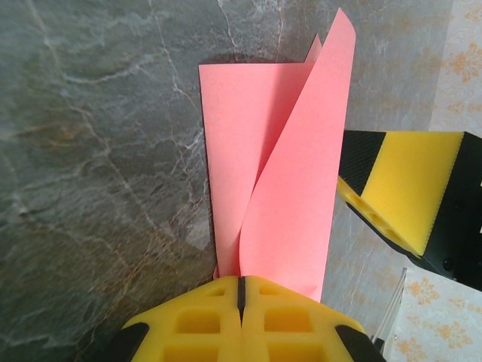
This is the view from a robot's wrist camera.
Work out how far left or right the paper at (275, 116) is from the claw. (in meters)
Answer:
0.010 m right to line up with the paper at (275, 116).
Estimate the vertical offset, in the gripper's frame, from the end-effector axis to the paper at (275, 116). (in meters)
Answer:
Target offset 0.050 m up.
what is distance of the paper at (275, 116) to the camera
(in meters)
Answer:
Close to 0.093 m.
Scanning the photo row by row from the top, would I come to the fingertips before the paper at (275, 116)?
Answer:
No.
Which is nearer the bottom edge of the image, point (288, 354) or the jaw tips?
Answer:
Point (288, 354) is closer to the bottom edge than the jaw tips.
